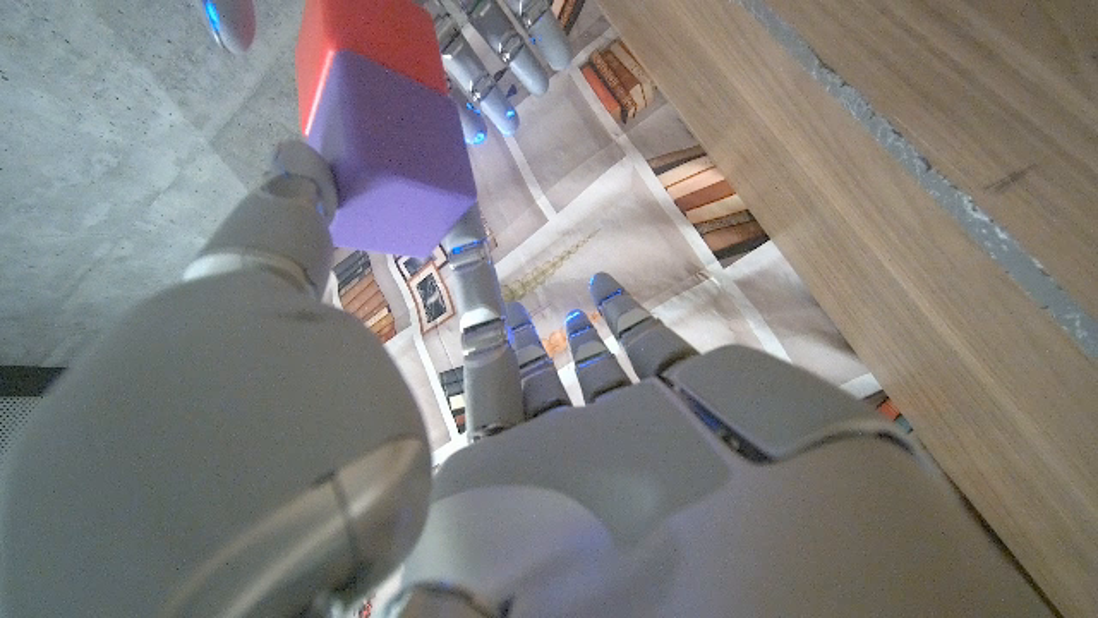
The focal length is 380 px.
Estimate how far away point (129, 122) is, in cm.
65.7
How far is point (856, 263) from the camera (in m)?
0.33
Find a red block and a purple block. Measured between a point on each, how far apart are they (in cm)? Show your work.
Red block: at (380, 28), depth: about 12.7 cm
Purple block: at (386, 126), depth: about 11.6 cm
Offset across the image: about 3.6 cm
Depth offset = 12.7 - 11.6 = 1.1 cm
Total distance = sqrt(offset across the image^2 + depth offset^2) = sqrt(3.6^2 + 1.1^2) = 3.8 cm
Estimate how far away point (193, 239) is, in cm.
88.8
